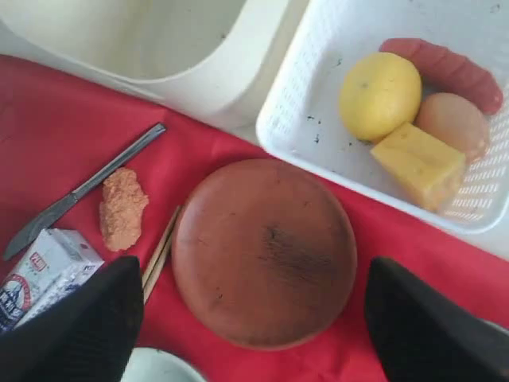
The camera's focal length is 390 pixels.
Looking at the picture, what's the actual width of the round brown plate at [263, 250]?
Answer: Approx. 15 cm
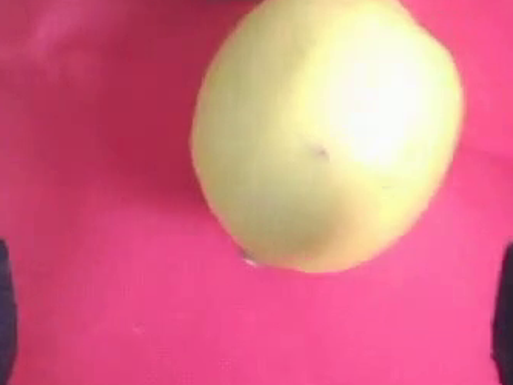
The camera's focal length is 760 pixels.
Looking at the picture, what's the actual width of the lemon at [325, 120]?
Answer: Approx. 6 cm
